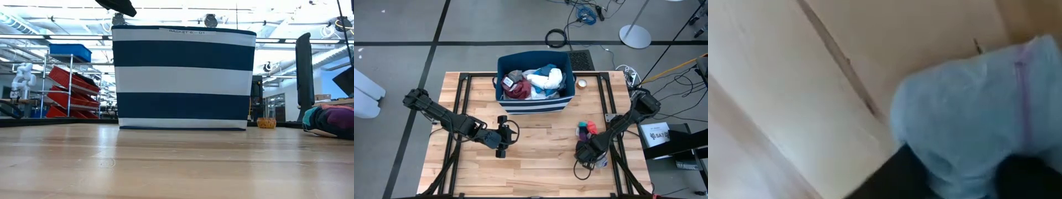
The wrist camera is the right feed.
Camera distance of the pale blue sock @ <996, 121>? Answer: Maybe 8.7 cm.
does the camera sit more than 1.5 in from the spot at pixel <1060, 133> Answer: yep
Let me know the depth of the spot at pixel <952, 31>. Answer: It's 7.8 cm away.
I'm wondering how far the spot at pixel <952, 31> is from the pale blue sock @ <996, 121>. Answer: About 2.8 cm apart.
